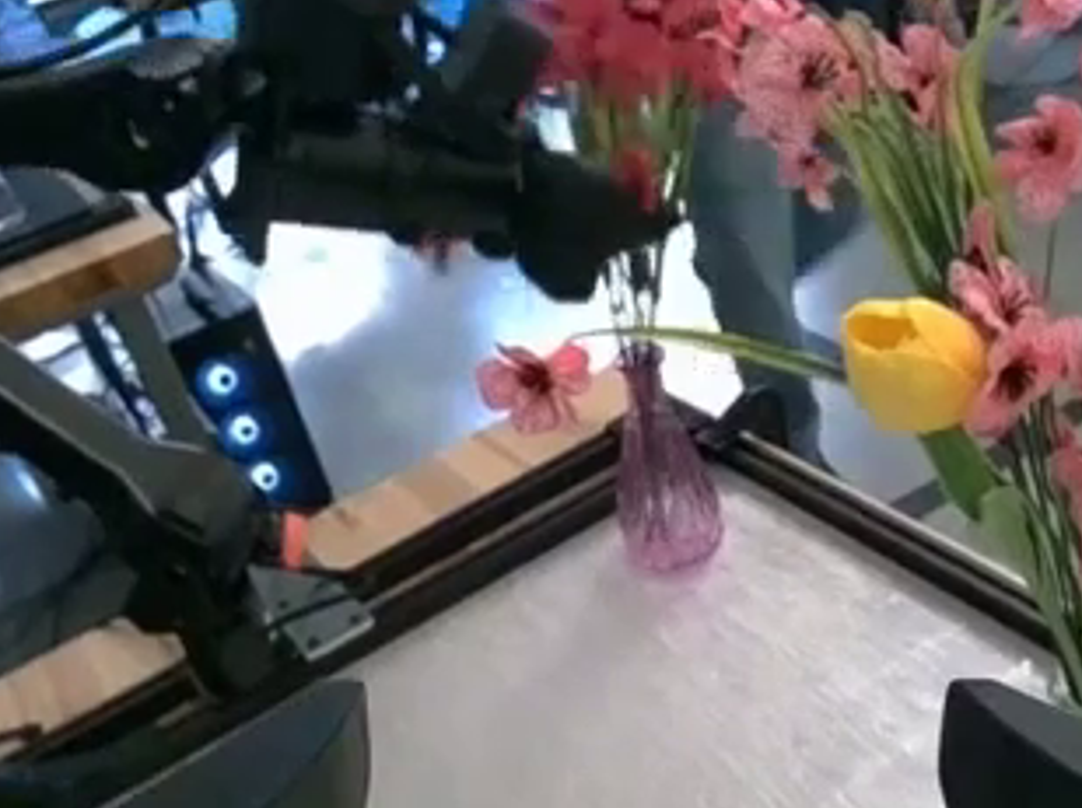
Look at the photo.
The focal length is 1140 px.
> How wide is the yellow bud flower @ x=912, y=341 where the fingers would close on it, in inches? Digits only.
1.4
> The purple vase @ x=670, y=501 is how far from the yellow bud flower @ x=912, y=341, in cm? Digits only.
48.2
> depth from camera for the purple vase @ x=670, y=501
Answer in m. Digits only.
0.759
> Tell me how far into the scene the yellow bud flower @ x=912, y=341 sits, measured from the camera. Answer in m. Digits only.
0.279
